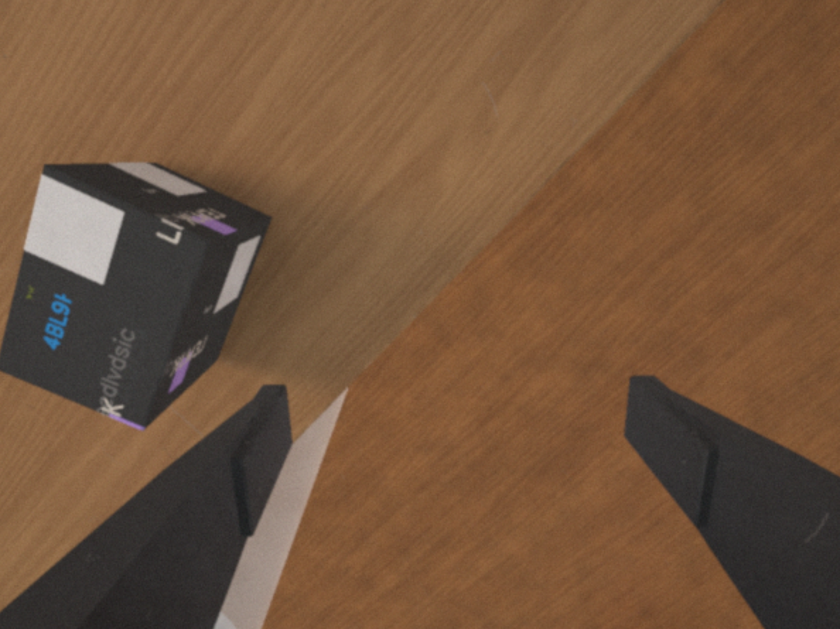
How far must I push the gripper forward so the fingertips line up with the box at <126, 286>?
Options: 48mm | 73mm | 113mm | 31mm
48mm
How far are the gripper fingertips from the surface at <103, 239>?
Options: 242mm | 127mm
127mm
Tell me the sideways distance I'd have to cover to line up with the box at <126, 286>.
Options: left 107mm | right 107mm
left 107mm
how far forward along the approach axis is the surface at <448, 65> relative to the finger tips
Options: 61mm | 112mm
112mm
